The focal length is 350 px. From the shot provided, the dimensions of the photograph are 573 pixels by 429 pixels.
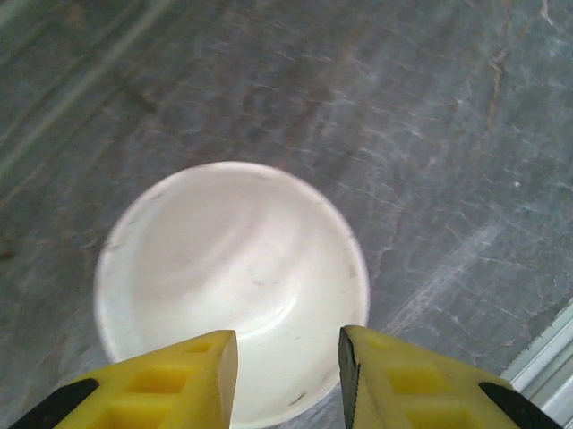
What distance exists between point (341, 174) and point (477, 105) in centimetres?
10.1

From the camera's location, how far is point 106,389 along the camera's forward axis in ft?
0.206

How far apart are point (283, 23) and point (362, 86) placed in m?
0.066

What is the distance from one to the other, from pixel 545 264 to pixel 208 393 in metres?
0.239

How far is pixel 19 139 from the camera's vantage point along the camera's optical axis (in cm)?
22.6

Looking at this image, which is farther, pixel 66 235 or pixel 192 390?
pixel 66 235

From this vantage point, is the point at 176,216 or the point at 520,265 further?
the point at 520,265

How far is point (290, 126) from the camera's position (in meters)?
0.226

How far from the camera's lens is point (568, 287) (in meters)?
0.222

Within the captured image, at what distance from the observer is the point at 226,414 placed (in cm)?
8.5

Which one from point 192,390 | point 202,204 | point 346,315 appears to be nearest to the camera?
point 192,390

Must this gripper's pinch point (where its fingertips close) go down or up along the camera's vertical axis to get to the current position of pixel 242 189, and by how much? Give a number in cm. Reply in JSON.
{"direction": "up", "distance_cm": 4.8}

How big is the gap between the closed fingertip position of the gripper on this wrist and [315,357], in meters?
0.078

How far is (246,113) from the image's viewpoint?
227 millimetres

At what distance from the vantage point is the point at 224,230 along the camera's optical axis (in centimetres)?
19.6

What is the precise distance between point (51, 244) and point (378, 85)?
9.20 inches

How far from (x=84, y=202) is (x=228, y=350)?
18.3 centimetres

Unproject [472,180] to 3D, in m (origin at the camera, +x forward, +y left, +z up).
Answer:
(0.225, -0.122, 0.023)

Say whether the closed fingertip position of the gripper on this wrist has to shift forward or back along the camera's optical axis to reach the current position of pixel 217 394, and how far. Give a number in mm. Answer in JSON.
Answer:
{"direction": "back", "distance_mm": 18}

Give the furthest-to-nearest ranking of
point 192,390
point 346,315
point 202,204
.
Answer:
point 202,204, point 346,315, point 192,390

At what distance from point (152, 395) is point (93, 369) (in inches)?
7.74

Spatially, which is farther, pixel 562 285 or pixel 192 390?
pixel 562 285

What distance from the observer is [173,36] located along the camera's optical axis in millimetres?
229

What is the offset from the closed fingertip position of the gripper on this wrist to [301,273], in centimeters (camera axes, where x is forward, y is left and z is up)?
(9.6, -0.9, 0.3)

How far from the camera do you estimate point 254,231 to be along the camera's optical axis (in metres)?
0.197

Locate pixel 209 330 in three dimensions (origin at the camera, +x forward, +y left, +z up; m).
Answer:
(0.189, 0.039, -0.062)

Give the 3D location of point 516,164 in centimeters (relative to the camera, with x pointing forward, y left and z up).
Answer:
(22.6, -15.1, 3.3)
